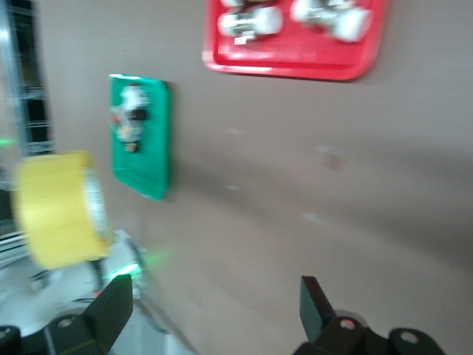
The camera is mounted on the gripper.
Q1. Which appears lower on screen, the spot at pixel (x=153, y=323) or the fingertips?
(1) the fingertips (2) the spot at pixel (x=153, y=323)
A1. 2

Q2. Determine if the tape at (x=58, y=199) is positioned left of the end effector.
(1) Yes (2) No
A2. 1

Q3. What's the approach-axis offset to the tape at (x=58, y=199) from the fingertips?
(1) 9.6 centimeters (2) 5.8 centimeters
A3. 1

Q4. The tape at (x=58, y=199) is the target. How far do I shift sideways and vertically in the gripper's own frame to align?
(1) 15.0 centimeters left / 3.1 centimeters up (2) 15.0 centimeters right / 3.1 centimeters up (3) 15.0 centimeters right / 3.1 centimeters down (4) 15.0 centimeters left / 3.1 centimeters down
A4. 1

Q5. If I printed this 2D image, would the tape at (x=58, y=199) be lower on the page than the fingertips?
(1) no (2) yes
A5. 1

